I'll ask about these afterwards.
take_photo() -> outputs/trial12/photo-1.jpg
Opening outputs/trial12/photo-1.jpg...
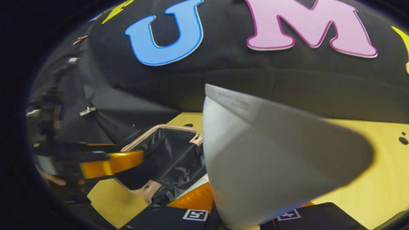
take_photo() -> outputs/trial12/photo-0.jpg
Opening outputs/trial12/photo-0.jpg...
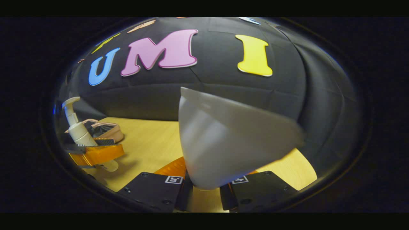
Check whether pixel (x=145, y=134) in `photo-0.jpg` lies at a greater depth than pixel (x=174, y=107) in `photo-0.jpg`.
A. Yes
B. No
B.
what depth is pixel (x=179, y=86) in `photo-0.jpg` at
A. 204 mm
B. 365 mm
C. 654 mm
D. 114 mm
B.
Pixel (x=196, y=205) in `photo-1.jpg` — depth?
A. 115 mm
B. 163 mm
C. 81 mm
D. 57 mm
C.
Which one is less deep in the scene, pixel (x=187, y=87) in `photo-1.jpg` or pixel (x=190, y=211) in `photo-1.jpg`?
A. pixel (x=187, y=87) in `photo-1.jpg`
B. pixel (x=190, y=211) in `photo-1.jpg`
B.
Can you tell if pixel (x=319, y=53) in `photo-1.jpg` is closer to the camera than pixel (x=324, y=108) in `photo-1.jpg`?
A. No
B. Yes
B.
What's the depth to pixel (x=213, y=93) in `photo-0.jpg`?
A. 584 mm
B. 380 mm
B.
